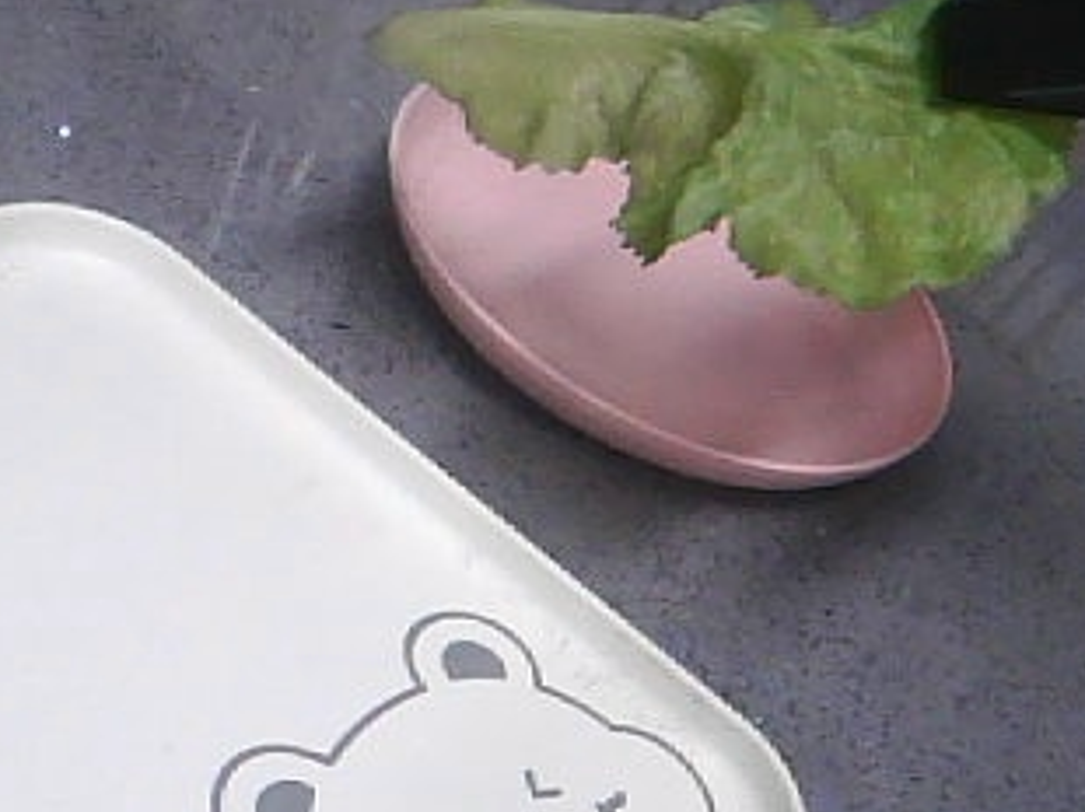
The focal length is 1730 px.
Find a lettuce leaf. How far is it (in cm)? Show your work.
Pixel: (782, 124)
Opposite edges: (494, 147), (1064, 151)
Size in pixels = √((1064 − 494)² + (151 − 147)²) = 570 px
Physical size ≈ 13.9 cm
Distance = focal length × physical size ÷ size in pixels = 1730 × 13.9 ÷ 570 = 42.2 cm
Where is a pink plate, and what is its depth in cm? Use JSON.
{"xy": [705, 369], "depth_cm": 54.3}
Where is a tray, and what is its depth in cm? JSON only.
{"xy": [43, 659], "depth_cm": 37.0}
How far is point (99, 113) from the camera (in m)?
0.51
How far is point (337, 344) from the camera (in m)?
0.49
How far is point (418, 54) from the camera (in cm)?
43.1
